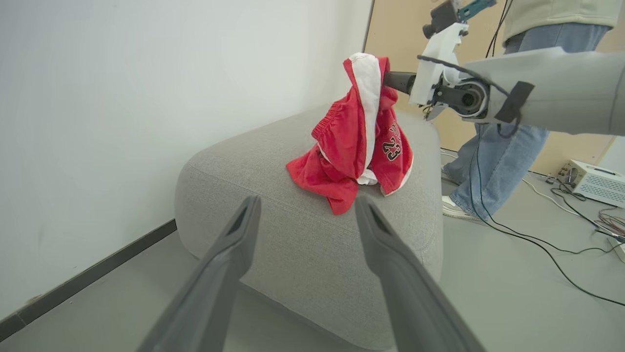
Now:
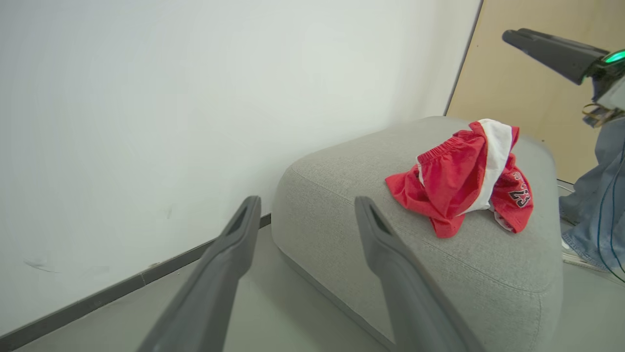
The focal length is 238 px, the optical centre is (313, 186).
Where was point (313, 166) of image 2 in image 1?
[212, 159]
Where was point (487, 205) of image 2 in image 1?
[375, 179]
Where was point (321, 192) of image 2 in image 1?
[222, 185]
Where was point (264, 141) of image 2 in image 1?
[157, 135]
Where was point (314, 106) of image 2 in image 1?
[214, 94]
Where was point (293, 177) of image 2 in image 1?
[190, 173]
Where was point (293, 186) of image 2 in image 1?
[191, 183]
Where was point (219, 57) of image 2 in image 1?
[77, 38]
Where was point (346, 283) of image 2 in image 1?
[261, 274]
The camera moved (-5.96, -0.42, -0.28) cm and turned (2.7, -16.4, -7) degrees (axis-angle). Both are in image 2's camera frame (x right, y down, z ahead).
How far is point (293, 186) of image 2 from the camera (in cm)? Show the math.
In image 1: (191, 183)
Lens distortion: small
Without the rotation = (191, 183) rotated by (-2.7, 16.4, 7) degrees = (268, 184)
Disparity in x = 268 - 293 = -25 px
Pixels from centre = 268 - 313 = -45 px
Depth = (focal length * move right - pixels from centre * move ahead) / disparity = (238 * (-5.96) - (-45) * (-0.28)) / (-25) = (-1418.48 - 12.6) / (-25) = -1431.08 / (-25) = 57.2 cm
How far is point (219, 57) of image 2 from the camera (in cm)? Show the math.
In image 1: (77, 38)
Lens distortion: too large to triangulate
Depth ≈ 55.2 cm
